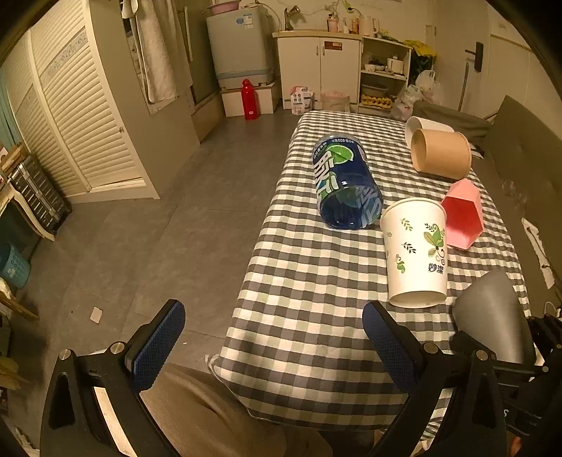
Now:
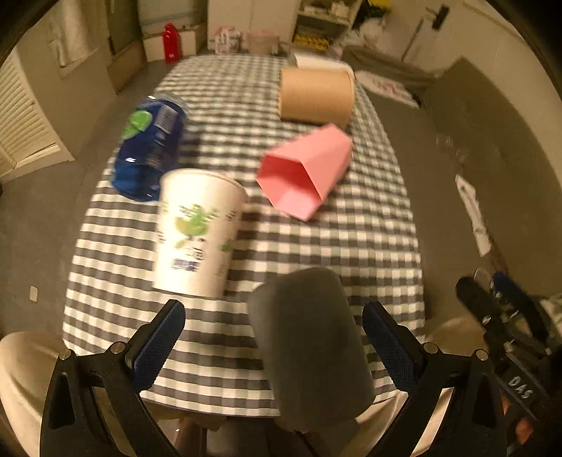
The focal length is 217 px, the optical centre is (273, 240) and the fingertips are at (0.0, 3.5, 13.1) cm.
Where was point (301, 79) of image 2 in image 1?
[437, 139]
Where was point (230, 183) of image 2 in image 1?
[443, 213]
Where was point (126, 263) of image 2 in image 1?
[334, 283]
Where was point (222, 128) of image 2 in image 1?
[382, 177]
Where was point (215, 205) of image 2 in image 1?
[441, 226]
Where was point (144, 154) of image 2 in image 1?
[365, 181]
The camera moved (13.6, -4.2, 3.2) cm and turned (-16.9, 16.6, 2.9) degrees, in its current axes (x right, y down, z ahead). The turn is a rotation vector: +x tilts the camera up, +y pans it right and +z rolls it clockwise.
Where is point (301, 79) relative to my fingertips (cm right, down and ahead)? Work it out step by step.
In image 1: (437, 139)
Lens distortion: too large to triangulate
Estimated depth: about 19.8 cm
Right of the camera: about 3.3 cm
Down from the camera: about -18.7 cm
Offset = (right, down, depth) - fingertips = (3.3, -18.7, 19.8) - (0.0, 3.5, 13.1) = (3.3, -22.2, 6.7) cm
Between the fingers? no
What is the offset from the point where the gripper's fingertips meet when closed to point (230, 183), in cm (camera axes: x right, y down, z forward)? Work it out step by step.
In image 1: (443, 213)
Lens distortion: too large to triangulate
Estimated depth: about 14.3 cm
Right of the camera: about -3.0 cm
Down from the camera: about -3.9 cm
Offset = (right, down, depth) - fingertips = (-3.0, -3.9, 14.3) - (0.0, 3.5, 13.1) = (-3.0, -7.4, 1.2) cm
Between the fingers? no
